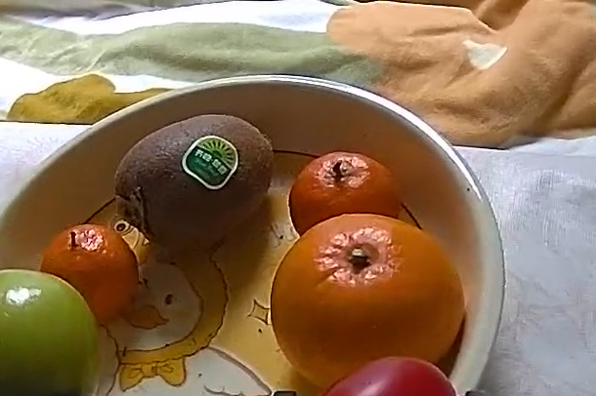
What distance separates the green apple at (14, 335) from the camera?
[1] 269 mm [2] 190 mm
[2] 190 mm

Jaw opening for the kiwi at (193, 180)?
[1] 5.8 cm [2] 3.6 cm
[1] 5.8 cm

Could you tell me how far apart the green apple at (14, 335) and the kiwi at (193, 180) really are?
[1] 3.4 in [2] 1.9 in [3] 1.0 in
[1] 3.4 in

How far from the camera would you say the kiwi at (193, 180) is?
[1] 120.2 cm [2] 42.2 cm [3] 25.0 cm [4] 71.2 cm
[3] 25.0 cm

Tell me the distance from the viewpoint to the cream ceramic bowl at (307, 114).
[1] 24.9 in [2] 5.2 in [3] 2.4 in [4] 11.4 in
[4] 11.4 in

